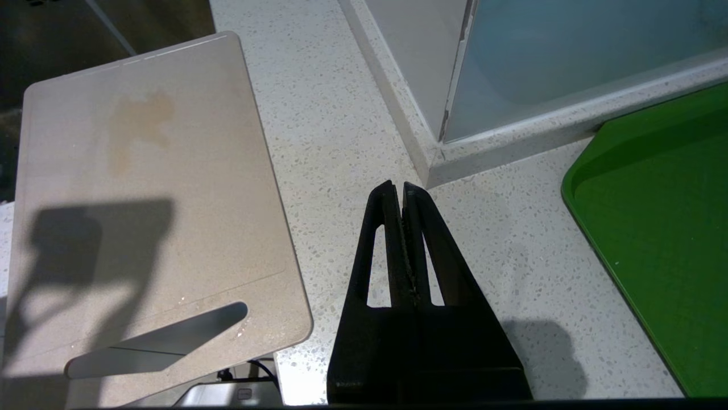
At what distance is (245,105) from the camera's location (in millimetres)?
404

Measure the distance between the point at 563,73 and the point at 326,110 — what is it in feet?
0.746

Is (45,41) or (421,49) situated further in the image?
(45,41)

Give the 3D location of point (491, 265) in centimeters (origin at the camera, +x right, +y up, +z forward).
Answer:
(10.8, -4.9, 31.3)

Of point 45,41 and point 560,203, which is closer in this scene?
point 560,203

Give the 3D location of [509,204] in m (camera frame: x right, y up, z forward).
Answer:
(0.133, 0.003, 0.336)

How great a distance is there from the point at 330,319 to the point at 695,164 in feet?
1.200

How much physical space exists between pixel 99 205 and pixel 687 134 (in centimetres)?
57.0

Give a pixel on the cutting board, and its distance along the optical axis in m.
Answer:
(148, 200), 0.351 m

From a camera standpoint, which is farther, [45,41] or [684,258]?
[45,41]

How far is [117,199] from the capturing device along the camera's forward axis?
352 millimetres

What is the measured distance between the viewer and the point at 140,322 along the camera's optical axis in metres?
0.301

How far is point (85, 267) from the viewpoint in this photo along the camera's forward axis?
32.3cm

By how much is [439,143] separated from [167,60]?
0.346 metres

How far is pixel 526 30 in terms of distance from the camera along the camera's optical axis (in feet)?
0.819

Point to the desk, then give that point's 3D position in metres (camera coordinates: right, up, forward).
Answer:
[341,114], at (-0.025, 0.098, 0.392)

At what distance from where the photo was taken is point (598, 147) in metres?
0.332

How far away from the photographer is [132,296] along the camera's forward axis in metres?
0.310

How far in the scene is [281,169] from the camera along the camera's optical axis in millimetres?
363
